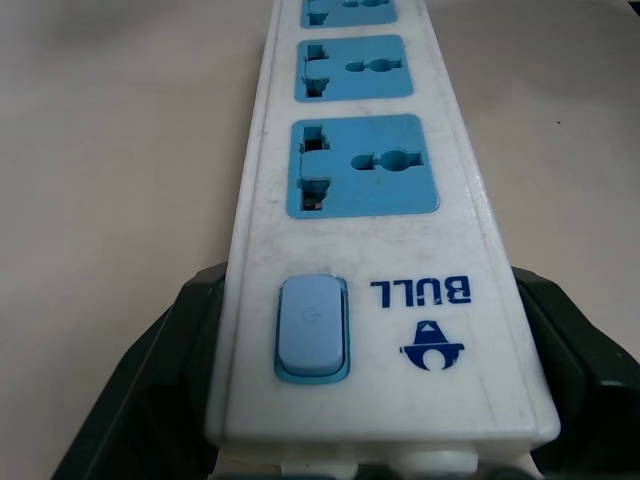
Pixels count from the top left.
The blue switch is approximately 12 millimeters in width.
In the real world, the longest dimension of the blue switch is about 19 millimeters.
